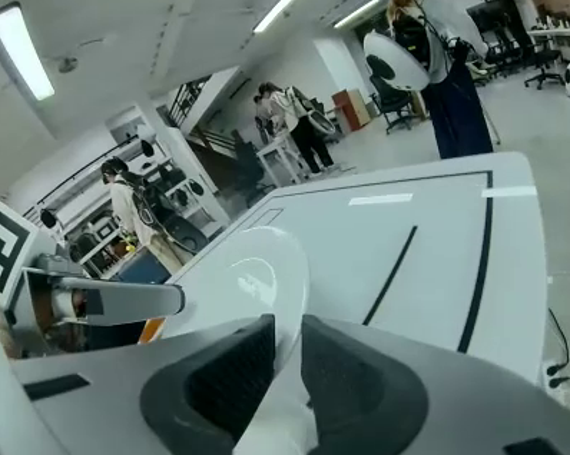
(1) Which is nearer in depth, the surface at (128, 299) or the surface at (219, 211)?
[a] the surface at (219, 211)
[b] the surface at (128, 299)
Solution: [b] the surface at (128, 299)
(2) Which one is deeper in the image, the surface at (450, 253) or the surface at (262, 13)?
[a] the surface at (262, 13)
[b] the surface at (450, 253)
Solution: [a] the surface at (262, 13)
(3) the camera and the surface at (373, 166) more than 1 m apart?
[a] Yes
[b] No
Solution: [a] Yes
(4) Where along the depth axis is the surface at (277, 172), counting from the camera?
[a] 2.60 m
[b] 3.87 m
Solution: [b] 3.87 m
